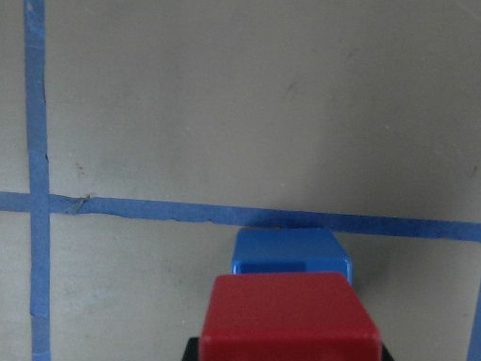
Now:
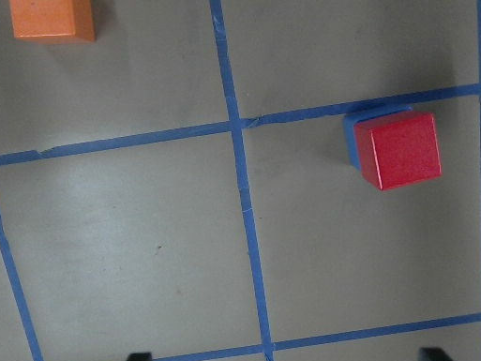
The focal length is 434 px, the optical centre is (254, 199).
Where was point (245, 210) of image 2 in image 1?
[37, 351]
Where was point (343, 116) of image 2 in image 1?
[239, 230]
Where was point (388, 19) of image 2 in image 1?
[349, 77]
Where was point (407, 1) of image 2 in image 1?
[389, 52]
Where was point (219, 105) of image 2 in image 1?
[16, 162]
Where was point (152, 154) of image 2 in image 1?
out of view
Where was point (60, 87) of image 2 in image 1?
out of view
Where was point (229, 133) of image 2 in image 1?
[26, 215]
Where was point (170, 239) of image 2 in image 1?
out of view
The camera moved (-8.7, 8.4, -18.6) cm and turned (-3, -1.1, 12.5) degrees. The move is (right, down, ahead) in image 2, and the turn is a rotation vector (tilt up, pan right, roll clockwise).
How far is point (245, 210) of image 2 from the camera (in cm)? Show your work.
Match in image 1: (37, 351)
Lens distortion: small
With the camera's turn undone = (37, 351) rotated by (3, 1.1, -12.5) degrees = (86, 366)
Disparity in x = 86 - 245 = -159 px
Pixels from centre = 86 - 254 = -168 px
Depth = (focal length × move right - pixels from centre × move ahead) / disparity = (434 × (-8.7) - (-168) × (-18.6)) / (-159) = (-3775.8 - 3124.8) / (-159) = -6900.6 / (-159) = 43.4 cm
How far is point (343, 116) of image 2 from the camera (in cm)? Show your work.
Match in image 1: (239, 230)
Lens distortion: small
With the camera's turn undone = (239, 230) rotated by (3, 1.1, -12.5) degrees = (252, 209)
Disparity in y = 209 - 116 = 93 px
Pixels from centre = 209 - 199 = 10 px
Depth = (focal length × move down - pixels from centre × move ahead) / disparity = (434 × 8.4 - 10 × (-18.6)) / 93 = (3645.6 - (-186)) / 93 = 3831.6 / 93 = 41.2 cm
